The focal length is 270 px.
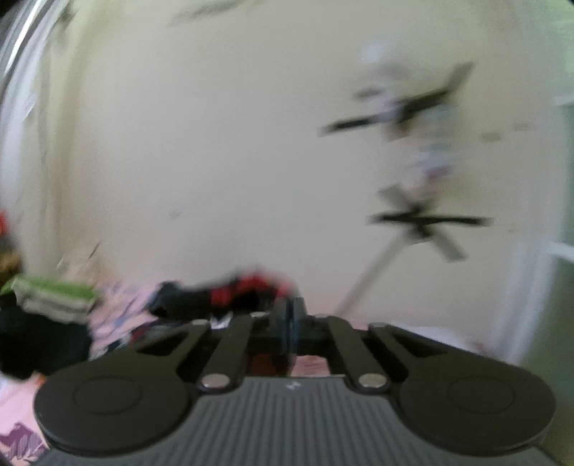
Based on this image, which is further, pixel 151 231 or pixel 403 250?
pixel 151 231

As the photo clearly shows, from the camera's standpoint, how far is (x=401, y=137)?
0.451 metres

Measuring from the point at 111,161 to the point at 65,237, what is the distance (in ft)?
1.097

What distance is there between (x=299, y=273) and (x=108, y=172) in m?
0.563

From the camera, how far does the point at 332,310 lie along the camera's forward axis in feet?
1.742

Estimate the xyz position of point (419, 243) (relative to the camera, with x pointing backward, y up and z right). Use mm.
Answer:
(-480, -1, 238)

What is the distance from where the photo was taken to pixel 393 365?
6.8 cm

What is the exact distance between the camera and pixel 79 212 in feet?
1.999

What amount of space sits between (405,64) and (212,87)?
40.7cm

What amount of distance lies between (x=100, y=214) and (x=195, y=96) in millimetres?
409

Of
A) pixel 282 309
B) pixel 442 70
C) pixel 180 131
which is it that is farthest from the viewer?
pixel 180 131

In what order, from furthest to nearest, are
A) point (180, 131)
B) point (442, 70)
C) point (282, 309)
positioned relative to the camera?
point (180, 131), point (442, 70), point (282, 309)

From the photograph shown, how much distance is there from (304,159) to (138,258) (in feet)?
1.534

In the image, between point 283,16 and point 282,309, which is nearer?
point 282,309

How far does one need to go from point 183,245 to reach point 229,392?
22.17 inches

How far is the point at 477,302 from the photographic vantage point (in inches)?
18.64

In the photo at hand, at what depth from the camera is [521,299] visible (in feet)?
1.210

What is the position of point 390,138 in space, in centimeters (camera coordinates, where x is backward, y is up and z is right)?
(-45.6, 19.7, 17.8)

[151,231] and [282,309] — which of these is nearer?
[282,309]

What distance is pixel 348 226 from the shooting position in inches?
19.62

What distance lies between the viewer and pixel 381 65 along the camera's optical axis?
16.80 inches

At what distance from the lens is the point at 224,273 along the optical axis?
55.8 cm

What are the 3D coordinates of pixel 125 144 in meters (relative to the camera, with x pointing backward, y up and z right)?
(-0.553, 0.253, -0.436)
